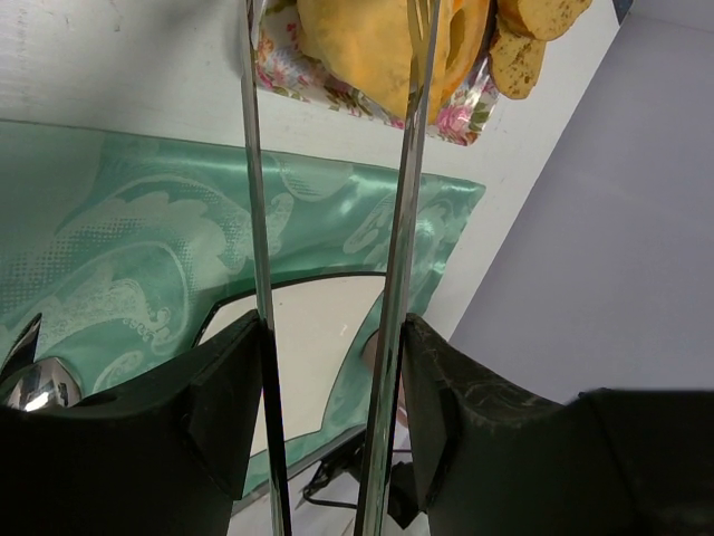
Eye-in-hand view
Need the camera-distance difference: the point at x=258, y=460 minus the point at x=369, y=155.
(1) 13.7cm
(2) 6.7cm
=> (1) 13.7cm
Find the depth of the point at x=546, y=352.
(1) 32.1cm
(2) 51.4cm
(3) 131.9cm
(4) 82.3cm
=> (4) 82.3cm
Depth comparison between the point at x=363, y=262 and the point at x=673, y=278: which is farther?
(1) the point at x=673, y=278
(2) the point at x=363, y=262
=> (1) the point at x=673, y=278
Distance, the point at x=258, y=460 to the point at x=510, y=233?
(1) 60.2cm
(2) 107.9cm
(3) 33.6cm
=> (1) 60.2cm
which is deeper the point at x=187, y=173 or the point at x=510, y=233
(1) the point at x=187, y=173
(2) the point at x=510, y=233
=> (2) the point at x=510, y=233
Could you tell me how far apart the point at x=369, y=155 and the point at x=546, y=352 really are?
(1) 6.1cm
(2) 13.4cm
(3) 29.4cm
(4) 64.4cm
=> (4) 64.4cm
